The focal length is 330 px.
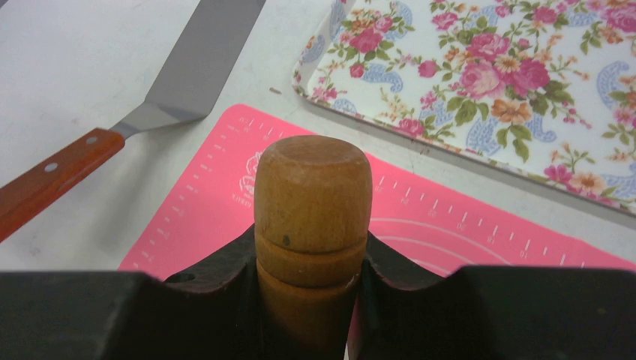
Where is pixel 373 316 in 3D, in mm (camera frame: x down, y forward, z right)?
(32, 76, 13)

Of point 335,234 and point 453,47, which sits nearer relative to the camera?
point 335,234

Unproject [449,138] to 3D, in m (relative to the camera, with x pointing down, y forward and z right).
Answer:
(-0.029, 0.225, 0.093)

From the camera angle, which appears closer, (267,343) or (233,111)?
(267,343)

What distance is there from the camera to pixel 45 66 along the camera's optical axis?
336mm

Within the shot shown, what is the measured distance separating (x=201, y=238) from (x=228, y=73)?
0.145 m

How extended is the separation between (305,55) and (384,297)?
23.0 centimetres

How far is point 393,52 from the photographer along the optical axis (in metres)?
0.258

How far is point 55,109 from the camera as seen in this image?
12.18 inches

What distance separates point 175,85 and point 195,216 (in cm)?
12.8

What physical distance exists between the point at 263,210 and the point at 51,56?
0.403 m

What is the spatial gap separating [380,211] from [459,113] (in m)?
0.090

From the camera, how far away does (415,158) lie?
22.7 centimetres

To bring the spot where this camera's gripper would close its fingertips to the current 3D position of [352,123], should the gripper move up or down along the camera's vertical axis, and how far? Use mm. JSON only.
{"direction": "up", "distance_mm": 61}

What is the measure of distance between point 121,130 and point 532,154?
0.937ft

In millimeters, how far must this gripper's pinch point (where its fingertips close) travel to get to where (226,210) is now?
110

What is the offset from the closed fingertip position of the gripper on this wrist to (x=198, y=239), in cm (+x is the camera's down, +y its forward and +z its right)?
(2.5, 8.5, -8.2)

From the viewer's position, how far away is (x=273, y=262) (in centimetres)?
7.4

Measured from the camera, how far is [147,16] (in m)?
0.334

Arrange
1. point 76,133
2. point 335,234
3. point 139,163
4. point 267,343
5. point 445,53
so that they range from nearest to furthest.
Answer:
point 335,234 → point 267,343 → point 445,53 → point 139,163 → point 76,133

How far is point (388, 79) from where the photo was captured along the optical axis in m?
0.250

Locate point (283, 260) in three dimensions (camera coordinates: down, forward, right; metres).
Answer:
(0.018, 0.072, -0.007)

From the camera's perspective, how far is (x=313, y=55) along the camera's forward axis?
26.4cm

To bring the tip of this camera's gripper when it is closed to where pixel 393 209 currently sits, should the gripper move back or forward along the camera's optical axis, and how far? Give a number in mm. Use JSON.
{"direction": "forward", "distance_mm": 68}

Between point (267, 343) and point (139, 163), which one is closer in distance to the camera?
point (267, 343)

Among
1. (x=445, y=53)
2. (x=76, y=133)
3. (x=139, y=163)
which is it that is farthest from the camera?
(x=76, y=133)

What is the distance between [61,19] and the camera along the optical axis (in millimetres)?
359
